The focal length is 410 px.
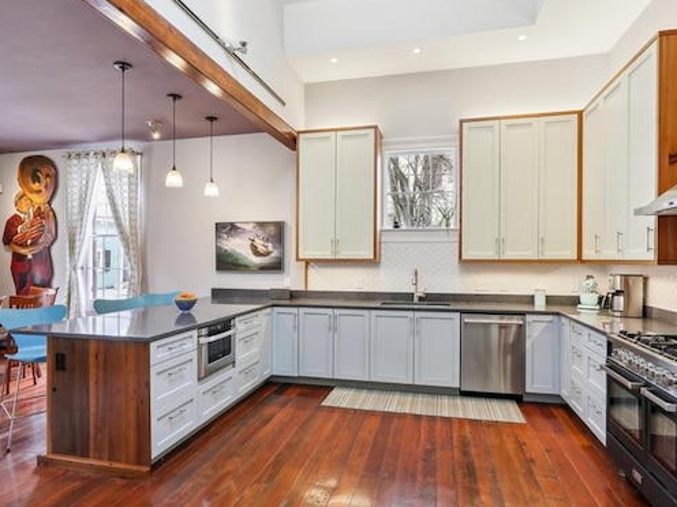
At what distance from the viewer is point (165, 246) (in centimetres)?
556

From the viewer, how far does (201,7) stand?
3038mm

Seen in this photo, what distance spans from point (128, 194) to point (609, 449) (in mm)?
5810

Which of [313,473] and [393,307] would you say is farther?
[393,307]

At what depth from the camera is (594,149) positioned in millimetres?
3819

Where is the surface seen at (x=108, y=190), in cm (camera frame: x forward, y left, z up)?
(563, 311, 85)

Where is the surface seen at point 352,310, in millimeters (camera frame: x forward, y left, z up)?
(4333, -152, -598)

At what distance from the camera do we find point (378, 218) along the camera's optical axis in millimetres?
4668

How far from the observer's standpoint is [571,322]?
360 centimetres

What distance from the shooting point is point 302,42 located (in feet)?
14.6

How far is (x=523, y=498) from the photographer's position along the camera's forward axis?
2392 mm

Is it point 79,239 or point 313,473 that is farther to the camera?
point 79,239

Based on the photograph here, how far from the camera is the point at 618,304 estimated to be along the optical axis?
12.0ft

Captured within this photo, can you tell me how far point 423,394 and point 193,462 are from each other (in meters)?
2.33

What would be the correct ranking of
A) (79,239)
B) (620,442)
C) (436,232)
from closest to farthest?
(620,442)
(436,232)
(79,239)

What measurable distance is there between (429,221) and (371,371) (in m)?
1.82

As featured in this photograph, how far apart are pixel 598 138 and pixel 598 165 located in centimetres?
24

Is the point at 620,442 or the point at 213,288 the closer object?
the point at 620,442

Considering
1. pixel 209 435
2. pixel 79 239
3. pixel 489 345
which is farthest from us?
pixel 79 239

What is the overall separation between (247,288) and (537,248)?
337 cm

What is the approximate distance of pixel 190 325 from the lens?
120 inches

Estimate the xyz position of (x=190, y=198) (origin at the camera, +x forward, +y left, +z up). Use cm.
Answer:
(547, 195, 72)

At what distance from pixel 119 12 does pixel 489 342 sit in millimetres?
3856
